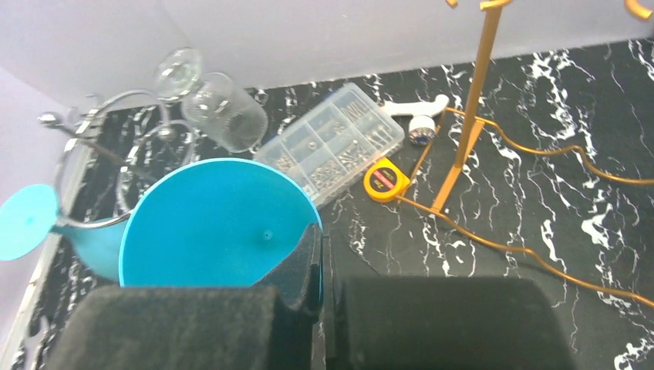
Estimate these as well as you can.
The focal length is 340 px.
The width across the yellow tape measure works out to 58 mm.
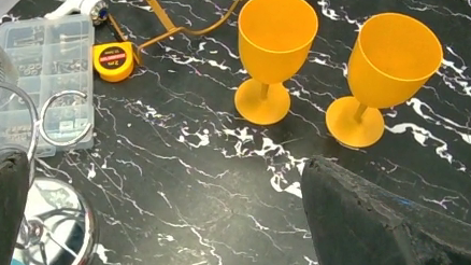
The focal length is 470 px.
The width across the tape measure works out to 57 mm.
